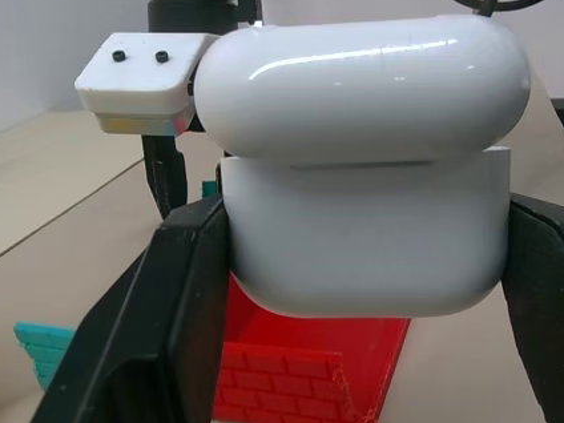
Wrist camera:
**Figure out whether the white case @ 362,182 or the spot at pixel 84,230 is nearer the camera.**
white case @ 362,182

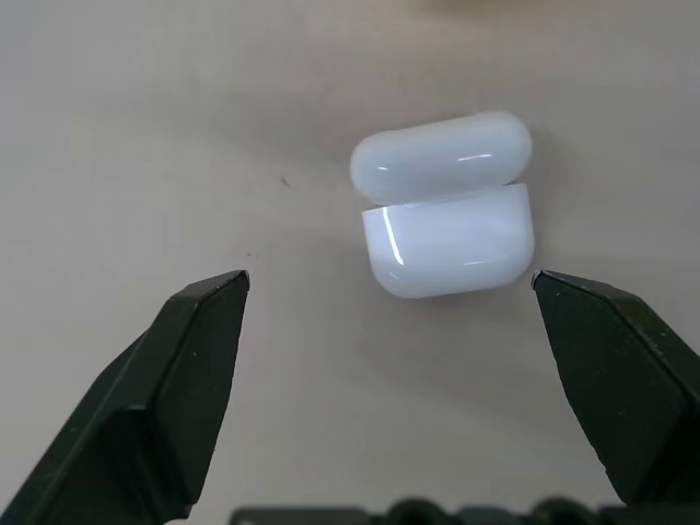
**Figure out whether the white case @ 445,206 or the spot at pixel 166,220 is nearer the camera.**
white case @ 445,206

